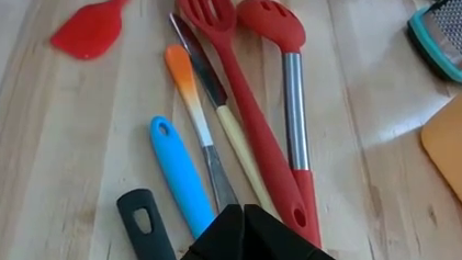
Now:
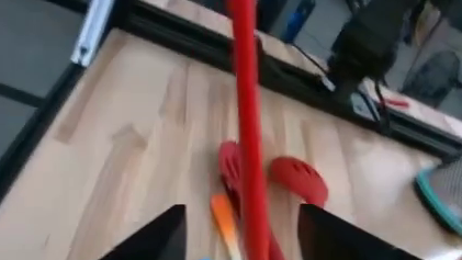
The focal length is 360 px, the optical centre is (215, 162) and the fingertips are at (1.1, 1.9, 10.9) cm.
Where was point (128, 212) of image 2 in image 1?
[62, 70]
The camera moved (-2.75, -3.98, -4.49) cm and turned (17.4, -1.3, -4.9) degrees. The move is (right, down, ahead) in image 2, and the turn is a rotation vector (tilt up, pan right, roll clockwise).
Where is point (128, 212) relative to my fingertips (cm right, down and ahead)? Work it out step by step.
Same point in image 1: (62, 70)
Lens distortion: small
Corrected for the turn = (62, 70) rotated by (-17.4, 1.3, 4.9) degrees = (80, 170)
Disparity in x = 80 − 128 = -48 px
Pixels from centre = 80 − 215 = -135 px
Depth = (focal length × move right − pixels from centre × move ahead) ÷ disparity = (360 × (-2.75) − (-135) × (-4.49)) ÷ (-48) = (-990 − 606.15) ÷ (-48) = -1596.15 ÷ (-48) = 33.3 cm
Right of the camera = (x − centre x) × depth ÷ focal length = (128 − 215) × 33.3 ÷ 360 = -8.0 cm
Down from the camera = (y − centre y) × depth ÷ focal length = (212 − 162) × 33.3 ÷ 360 = 4.6 cm
From the fingertips = (right, down, depth) − fingertips = (-8.0, 4.6, 33.3) − (1.1, 1.9, 10.9) = (-9.1, 2.7, 22.4) cm
Between the fingers? no
